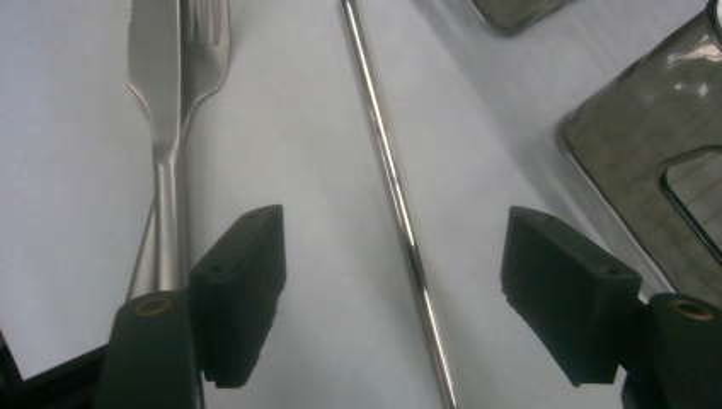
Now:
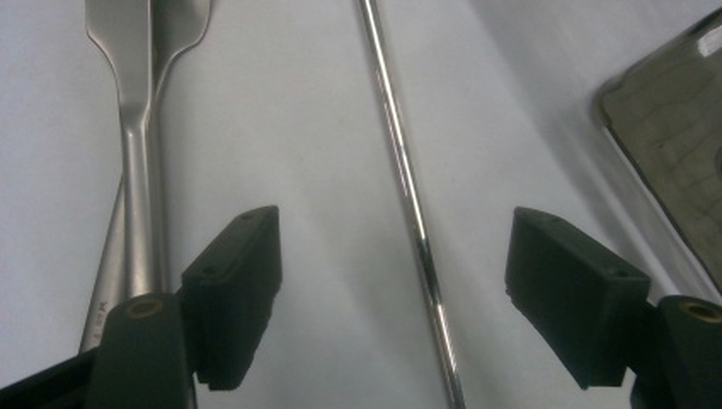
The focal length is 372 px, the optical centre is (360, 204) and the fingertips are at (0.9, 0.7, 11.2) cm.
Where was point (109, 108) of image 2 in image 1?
[143, 146]
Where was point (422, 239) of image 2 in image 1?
[412, 246]
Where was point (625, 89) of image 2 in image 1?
[582, 121]
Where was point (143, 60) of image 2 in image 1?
[174, 104]
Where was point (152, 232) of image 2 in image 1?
[178, 251]
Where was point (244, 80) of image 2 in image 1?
[257, 120]
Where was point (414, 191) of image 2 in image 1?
[406, 214]
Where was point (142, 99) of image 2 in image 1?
[171, 137]
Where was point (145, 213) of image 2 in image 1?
[172, 234]
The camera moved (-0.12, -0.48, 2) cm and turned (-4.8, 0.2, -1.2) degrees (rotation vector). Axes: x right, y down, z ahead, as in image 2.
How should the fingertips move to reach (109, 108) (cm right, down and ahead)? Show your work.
In image 1: (143, 146)
Lens distortion: small
Without the rotation = (143, 146) rotated by (4.8, -0.2, 1.2) degrees = (139, 109)
Disparity in x = 139 − 109 = 30 px
Pixels from centre = 139 − 360 = -221 px
Depth = (focal length × move right − pixels from centre × move ahead) ÷ disparity = (372 × (-0.12) − (-221) × 2) ÷ 30 = (-44.64 − (-442)) ÷ 30 = 397.36 ÷ 30 = 13.2 cm
Right of the camera = (x − centre x) × depth ÷ focal length = (109 − 360) × 13.2 ÷ 372 = -8.9 cm
Down from the camera = (y − centre y) × depth ÷ focal length = (108 − 204) × 13.2 ÷ 372 = -3.4 cm
Offset = (right, down, depth) − fingertips = (-8.9, -3.4, 13.2) − (0.9, 0.7, 11.2) = (-9.8, -4.1, 2.0) cm
Between the fingers? no
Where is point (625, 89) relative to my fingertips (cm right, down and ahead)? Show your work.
In image 1: (582, 121)
Lens distortion: small
Without the rotation = (582, 121) rotated by (4.8, -0.2, 1.2) degrees = (587, 93)
Disparity in x = 587 − 625 = -38 px
Pixels from centre = 587 − 360 = 227 px
Depth = (focal length × move right − pixels from centre × move ahead) ÷ disparity = (372 × (-0.12) − 227 × 2) ÷ (-38) = (-44.64 − 454) ÷ (-38) = -498.64 ÷ (-38) = 13.1 cm
Right of the camera ≈ 9.5 cm
Down from the camera ≈ -4.1 cm
Offset = (right, down, depth) − fingertips = (9.5, -4.1, 13.1) − (0.9, 0.7, 11.2) = (8.6, -4.8, 1.9) cm
Between the fingers? no
